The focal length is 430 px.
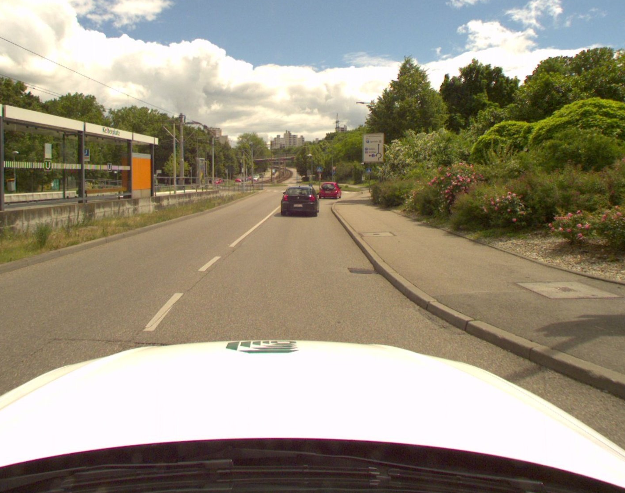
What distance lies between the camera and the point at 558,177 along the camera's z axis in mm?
10184

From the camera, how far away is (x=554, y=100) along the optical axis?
2564 centimetres

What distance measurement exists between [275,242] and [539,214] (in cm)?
605

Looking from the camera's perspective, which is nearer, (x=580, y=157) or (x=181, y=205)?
(x=580, y=157)

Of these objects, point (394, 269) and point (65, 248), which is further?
point (65, 248)

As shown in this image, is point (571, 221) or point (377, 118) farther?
point (377, 118)

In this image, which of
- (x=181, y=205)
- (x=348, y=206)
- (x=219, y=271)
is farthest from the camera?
(x=348, y=206)

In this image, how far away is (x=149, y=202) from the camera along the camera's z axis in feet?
60.5

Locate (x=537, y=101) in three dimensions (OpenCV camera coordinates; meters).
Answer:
(13.33, -8.76, 26.90)

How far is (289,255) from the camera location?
364 inches

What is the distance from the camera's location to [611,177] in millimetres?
10002

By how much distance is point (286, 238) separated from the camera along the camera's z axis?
12103 mm

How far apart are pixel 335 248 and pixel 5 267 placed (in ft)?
22.3

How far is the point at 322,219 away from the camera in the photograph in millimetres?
18729

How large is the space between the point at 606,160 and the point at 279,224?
382 inches

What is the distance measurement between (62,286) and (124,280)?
89cm

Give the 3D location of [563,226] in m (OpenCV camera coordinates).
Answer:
(4.49, -0.43, 8.59)

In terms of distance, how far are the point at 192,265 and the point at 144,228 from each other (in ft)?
18.3

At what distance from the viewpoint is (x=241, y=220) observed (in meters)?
17.2

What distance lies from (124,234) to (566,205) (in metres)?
10.5

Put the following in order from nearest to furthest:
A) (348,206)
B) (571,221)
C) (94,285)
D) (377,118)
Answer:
(94,285) < (571,221) < (348,206) < (377,118)

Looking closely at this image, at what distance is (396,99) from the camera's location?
31.5 meters

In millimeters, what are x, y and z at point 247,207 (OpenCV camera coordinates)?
(-4013, -2333, 25619)
